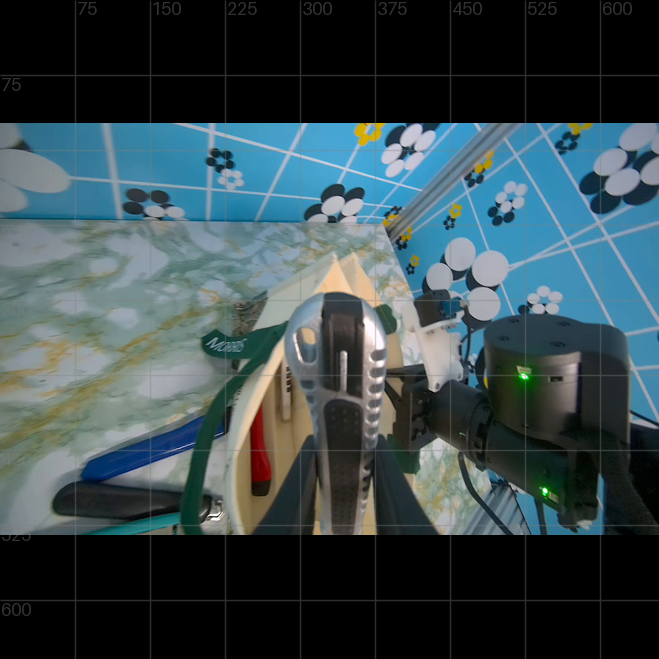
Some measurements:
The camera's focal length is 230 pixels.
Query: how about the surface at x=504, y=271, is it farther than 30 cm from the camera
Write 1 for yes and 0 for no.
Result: 1
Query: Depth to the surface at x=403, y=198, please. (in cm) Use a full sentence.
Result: Along the camera's viewing axis, the surface at x=403, y=198 is 60.9 cm out.
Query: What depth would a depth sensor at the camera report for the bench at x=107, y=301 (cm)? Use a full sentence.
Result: The z-distance from the camera to the bench at x=107, y=301 is 31.1 cm.
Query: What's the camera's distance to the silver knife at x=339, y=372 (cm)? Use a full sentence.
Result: The z-distance from the camera to the silver knife at x=339, y=372 is 6.4 cm.
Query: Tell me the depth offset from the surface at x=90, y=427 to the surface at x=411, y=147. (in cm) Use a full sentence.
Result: Measured from the camera, the surface at x=411, y=147 sits behind the surface at x=90, y=427 by 18.5 cm.
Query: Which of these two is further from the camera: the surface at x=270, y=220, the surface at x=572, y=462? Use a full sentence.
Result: Comparing the surface at x=270, y=220 with the surface at x=572, y=462, the object at greater depth is the surface at x=270, y=220.
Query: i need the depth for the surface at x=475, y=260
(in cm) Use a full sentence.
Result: Looking through the camera, the surface at x=475, y=260 is about 57.8 cm away.
